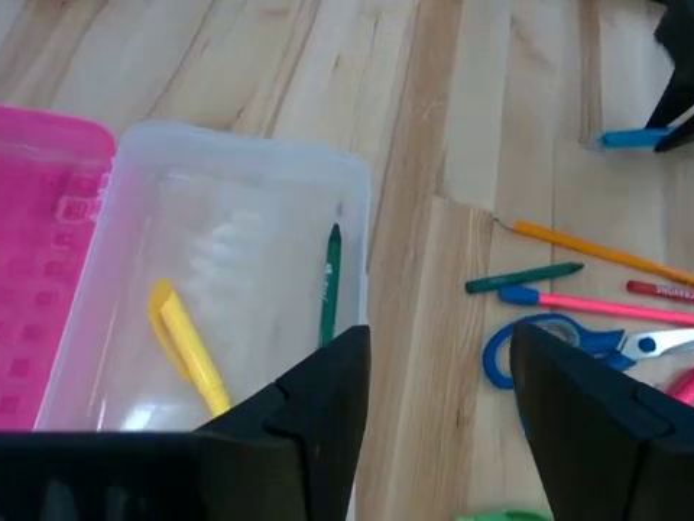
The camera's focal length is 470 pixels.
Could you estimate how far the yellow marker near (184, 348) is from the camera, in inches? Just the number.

9.3

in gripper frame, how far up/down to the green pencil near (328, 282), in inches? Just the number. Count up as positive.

-1.8

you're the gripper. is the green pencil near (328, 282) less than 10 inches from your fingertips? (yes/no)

Yes

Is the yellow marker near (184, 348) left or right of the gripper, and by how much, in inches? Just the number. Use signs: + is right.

-4.7

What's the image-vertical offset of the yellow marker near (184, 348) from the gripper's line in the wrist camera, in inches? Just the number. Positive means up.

-2.5

